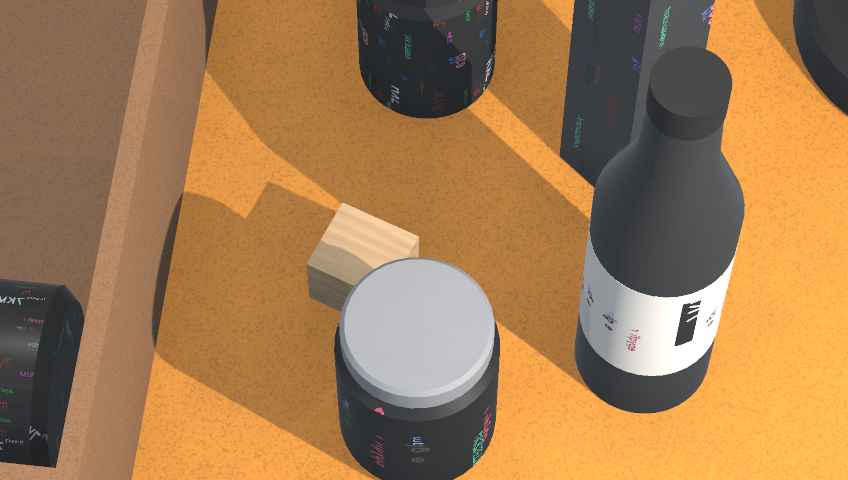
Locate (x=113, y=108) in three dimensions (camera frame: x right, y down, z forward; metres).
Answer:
(-0.145, -0.061, 1.168)

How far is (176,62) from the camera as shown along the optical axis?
1093 mm

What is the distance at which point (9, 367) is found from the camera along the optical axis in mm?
1015

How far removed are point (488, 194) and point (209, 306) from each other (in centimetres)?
13.8

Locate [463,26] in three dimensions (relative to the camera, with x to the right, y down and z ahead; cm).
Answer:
(1.7, -9.4, 110.0)

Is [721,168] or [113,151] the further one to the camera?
[113,151]

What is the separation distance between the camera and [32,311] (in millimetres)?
1028

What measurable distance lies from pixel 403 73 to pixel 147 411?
190 mm

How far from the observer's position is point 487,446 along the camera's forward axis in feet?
3.556

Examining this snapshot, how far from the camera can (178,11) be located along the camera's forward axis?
108.5 centimetres

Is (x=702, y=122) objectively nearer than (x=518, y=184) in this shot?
Yes

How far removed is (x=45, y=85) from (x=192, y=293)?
0.130 m

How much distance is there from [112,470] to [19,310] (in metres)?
0.076

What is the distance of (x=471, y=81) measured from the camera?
1147 mm

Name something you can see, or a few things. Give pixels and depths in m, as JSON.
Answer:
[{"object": "bottle", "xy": [661, 243], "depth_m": 0.968}]

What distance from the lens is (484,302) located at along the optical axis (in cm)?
101.6

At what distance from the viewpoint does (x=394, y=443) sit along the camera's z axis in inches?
40.84
